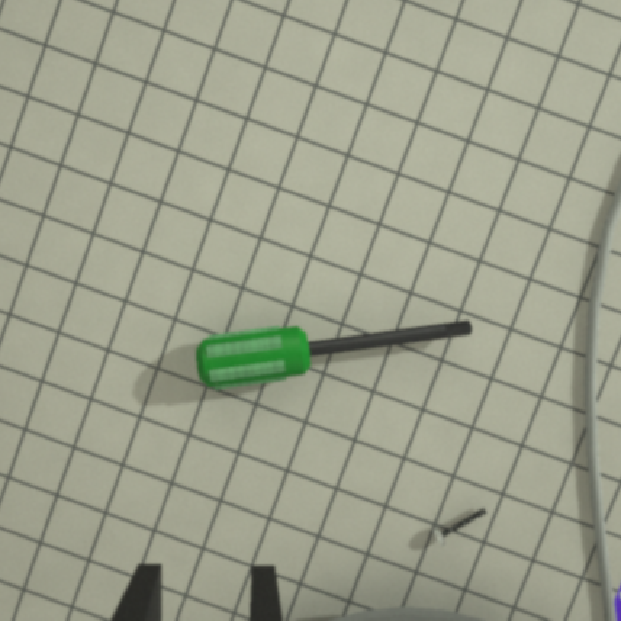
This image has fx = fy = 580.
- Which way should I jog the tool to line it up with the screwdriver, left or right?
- right
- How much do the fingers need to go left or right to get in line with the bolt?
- right: 8.8 centimetres
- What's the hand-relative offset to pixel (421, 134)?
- right: 7.2 centimetres, up: 10.3 centimetres and forward: 13.5 centimetres
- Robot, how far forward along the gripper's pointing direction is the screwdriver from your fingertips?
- 11.4 centimetres
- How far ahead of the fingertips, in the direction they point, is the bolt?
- 12.6 centimetres
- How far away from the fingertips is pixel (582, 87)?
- 22.6 centimetres
